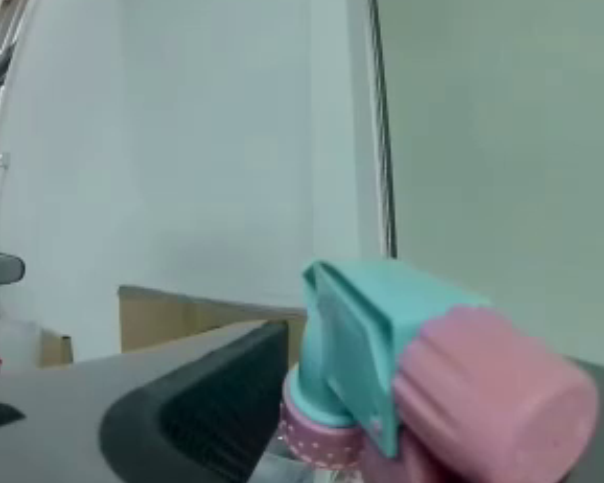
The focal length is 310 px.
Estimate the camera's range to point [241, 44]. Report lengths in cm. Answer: I'd estimate 70.3 cm.
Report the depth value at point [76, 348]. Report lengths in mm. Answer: I'd estimate 1044 mm.
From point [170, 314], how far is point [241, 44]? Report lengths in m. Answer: About 0.701 m.
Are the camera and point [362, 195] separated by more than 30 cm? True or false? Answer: True.
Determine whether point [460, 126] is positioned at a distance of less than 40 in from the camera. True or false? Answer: True.
